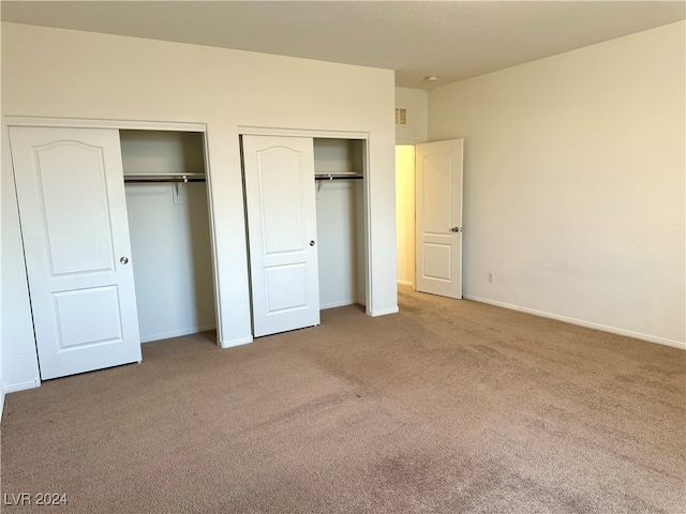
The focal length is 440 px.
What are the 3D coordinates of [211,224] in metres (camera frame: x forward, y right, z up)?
(4.20, -1.25, 0.31)

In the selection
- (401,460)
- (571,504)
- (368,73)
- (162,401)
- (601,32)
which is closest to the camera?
(571,504)

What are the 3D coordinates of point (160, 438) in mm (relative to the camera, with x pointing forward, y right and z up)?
(2779, -1154, -1148)

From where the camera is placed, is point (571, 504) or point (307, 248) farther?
point (307, 248)

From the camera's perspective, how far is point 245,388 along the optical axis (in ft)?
11.3

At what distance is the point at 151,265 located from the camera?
4.50m

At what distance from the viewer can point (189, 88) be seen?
12.8 ft

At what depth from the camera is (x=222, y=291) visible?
4.29m

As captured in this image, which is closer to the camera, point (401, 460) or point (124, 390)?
point (401, 460)

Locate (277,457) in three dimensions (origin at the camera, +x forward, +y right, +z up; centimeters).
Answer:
(254, -38, -116)

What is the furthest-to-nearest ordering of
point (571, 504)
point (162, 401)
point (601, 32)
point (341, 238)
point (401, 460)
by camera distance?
1. point (341, 238)
2. point (601, 32)
3. point (162, 401)
4. point (401, 460)
5. point (571, 504)

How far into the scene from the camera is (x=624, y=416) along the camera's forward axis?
2879 mm

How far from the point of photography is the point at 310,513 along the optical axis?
2.10 m

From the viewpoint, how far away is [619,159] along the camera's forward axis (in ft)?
13.9

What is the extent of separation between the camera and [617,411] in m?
2.93

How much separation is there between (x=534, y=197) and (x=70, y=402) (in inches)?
193

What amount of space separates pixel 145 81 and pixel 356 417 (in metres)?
3.20

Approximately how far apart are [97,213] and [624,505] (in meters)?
4.07

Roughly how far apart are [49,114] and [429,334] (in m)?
3.88

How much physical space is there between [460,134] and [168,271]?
3990 mm

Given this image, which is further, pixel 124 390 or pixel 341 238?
pixel 341 238

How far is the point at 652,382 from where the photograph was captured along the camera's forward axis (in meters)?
3.34

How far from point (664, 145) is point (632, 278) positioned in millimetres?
1256
